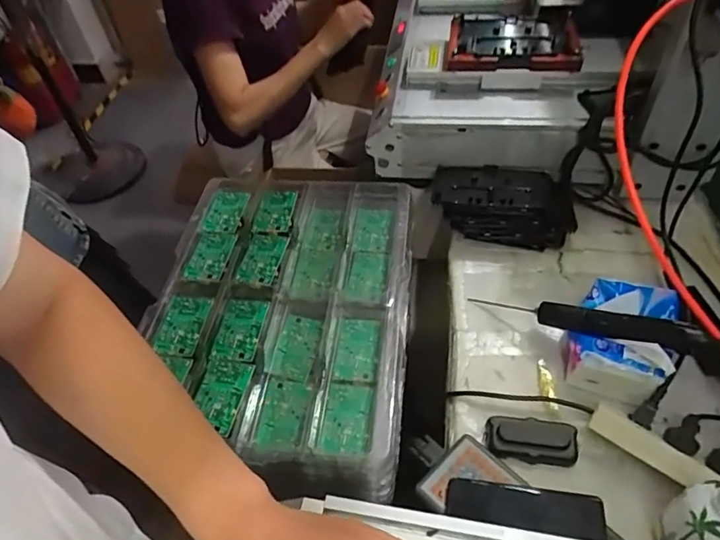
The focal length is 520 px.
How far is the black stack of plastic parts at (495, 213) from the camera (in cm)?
89.0
